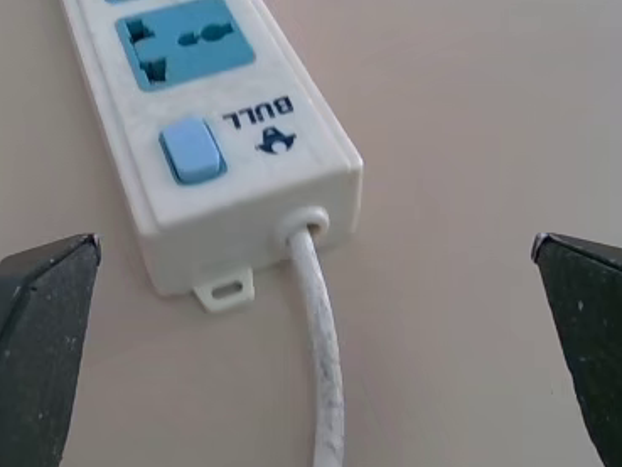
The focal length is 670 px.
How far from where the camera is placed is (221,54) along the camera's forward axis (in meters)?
0.17

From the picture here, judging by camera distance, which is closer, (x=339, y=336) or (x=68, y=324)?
(x=68, y=324)

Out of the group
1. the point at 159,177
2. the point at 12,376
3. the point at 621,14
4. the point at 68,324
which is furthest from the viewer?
the point at 621,14

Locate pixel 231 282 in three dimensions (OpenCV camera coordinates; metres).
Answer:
(-0.020, 0.012, 0.167)

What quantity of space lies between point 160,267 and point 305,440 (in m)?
0.05

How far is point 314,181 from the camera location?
0.15m

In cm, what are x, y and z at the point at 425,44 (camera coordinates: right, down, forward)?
(3.9, -6.5, 23.0)

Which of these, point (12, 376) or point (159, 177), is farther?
point (159, 177)

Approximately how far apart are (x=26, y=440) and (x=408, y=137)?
6.22 inches

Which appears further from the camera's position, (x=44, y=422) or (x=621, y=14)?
(x=621, y=14)

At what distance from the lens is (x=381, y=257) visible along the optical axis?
0.18 meters

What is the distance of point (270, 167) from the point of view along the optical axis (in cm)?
14.8

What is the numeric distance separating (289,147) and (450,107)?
0.272 feet

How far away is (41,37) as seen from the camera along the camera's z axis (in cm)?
22.6

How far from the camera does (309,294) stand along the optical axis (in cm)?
15.7

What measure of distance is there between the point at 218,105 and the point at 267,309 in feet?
0.18

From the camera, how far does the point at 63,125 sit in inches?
8.07

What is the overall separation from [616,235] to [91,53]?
15.2 cm

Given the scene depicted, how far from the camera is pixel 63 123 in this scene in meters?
0.20

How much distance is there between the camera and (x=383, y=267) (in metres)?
0.18

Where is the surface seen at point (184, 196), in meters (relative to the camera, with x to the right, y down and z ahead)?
(-0.028, -0.008, 0.143)

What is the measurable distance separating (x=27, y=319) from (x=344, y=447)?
0.311 ft

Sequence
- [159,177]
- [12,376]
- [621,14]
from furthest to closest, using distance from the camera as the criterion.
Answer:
[621,14]
[159,177]
[12,376]
